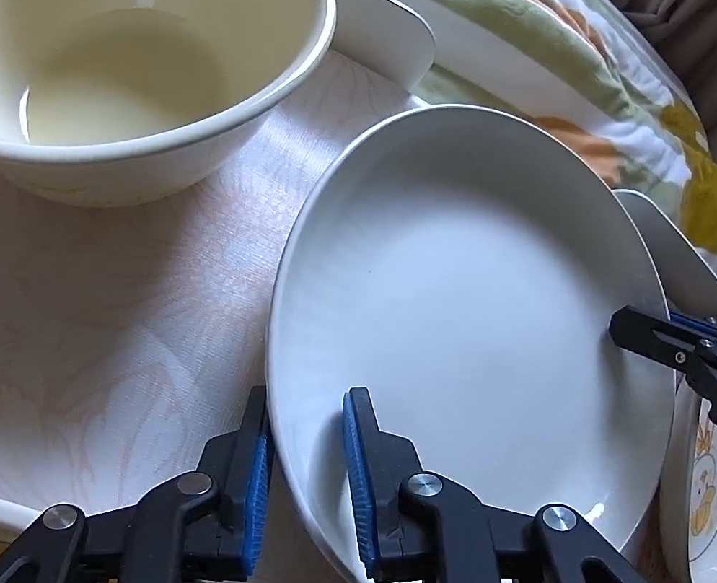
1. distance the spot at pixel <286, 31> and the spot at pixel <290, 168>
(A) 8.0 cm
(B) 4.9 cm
(B) 4.9 cm
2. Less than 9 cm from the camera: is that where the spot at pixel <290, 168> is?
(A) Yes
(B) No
(B) No
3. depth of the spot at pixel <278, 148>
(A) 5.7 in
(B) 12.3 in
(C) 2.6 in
(A) 5.7 in
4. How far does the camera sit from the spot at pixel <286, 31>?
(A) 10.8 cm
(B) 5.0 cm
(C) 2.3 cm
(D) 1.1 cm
(A) 10.8 cm
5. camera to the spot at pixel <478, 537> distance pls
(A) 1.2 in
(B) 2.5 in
(B) 2.5 in
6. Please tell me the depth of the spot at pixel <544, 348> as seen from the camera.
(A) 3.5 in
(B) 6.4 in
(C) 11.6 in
(B) 6.4 in
